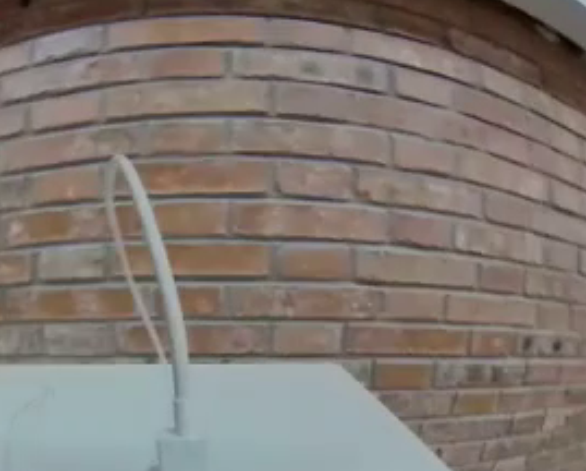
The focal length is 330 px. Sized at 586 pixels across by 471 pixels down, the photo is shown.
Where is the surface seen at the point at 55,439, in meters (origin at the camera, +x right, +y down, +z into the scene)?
(-0.209, 0.172, 0.204)

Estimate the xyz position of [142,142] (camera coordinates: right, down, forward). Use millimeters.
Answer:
(-208, -146, 472)

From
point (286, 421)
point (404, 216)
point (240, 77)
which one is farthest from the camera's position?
point (404, 216)

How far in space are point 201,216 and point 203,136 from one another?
11.8 cm

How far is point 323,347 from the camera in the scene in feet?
1.70

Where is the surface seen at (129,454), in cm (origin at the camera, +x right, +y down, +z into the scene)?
(-12.8, 17.4, 20.5)

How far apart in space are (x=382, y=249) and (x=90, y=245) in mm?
446

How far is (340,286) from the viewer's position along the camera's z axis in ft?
1.73

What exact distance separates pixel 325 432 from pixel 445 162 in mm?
483

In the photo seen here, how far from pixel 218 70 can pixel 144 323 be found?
397 millimetres

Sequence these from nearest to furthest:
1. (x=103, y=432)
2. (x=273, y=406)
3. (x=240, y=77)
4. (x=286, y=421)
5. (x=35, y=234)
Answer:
(x=103, y=432) < (x=286, y=421) < (x=273, y=406) < (x=35, y=234) < (x=240, y=77)

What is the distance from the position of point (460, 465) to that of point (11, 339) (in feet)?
2.99

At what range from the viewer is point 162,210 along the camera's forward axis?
469 mm

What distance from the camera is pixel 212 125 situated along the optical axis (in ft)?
1.63

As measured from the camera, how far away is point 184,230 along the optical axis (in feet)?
1.56

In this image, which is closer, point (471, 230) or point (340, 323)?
point (340, 323)

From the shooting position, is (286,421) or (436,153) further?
(436,153)

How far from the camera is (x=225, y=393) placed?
0.36 m

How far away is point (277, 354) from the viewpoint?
1.631 feet

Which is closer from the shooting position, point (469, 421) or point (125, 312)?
point (125, 312)

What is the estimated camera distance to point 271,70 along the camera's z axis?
1.726 ft

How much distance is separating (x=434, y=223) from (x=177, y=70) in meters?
0.46

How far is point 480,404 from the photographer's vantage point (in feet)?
1.97
